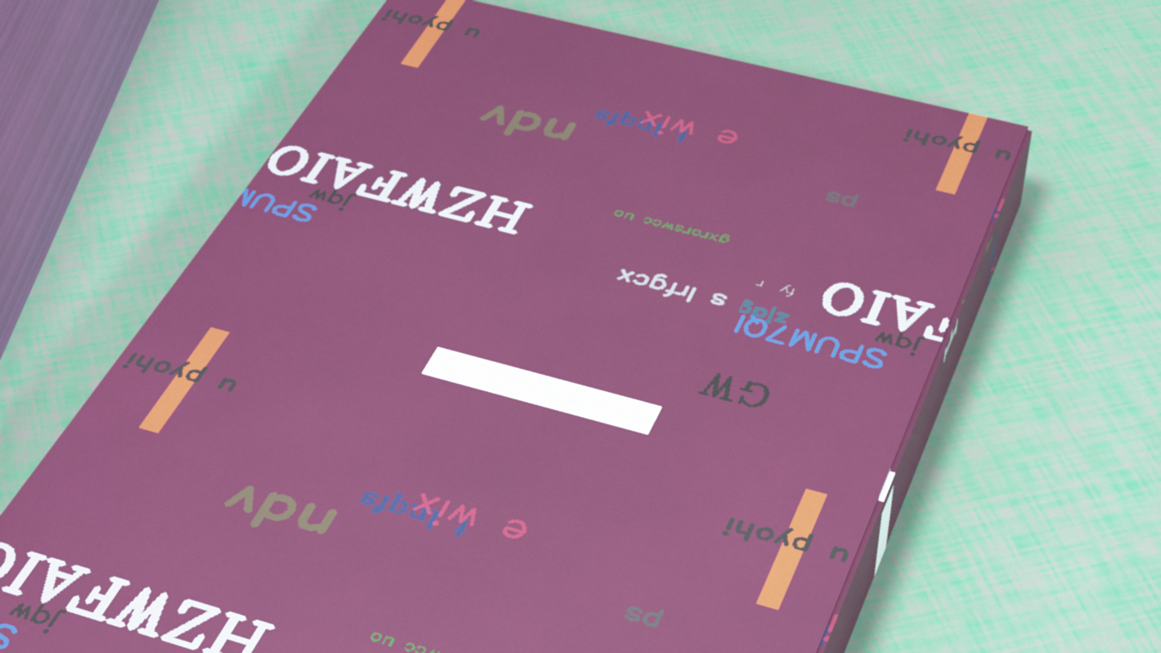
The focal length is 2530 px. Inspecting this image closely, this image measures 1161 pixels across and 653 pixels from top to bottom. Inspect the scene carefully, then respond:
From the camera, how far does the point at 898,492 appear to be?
0.500m

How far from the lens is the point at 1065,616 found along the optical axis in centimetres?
48.9

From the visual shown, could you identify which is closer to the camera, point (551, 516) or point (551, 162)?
point (551, 516)

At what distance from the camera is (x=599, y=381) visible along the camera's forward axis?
504 mm

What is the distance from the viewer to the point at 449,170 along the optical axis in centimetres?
55.3

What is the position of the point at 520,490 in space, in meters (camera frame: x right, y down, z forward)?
(-0.011, 0.031, 0.482)

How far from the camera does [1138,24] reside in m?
0.632

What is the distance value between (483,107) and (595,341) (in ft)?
0.266

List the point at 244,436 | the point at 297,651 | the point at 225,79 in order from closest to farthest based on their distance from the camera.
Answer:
the point at 297,651 < the point at 244,436 < the point at 225,79

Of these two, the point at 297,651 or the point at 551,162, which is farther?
the point at 551,162

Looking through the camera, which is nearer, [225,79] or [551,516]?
[551,516]

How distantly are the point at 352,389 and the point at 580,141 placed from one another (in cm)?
9.1

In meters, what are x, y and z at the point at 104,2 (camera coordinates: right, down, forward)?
(-0.111, -0.076, 0.591)

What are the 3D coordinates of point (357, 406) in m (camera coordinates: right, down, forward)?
(-0.044, 0.016, 0.499)

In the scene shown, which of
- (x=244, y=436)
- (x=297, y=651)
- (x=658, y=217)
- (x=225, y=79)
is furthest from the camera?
(x=225, y=79)

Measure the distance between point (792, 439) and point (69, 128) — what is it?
0.189m

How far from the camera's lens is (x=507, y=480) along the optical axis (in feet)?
1.589

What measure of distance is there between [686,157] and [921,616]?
0.123 m

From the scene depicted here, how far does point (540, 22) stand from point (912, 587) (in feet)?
0.572

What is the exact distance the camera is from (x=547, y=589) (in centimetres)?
46.4

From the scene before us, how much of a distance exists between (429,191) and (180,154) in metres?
0.076

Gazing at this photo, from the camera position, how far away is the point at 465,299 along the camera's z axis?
1.713ft

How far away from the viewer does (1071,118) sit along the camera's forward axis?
604 millimetres
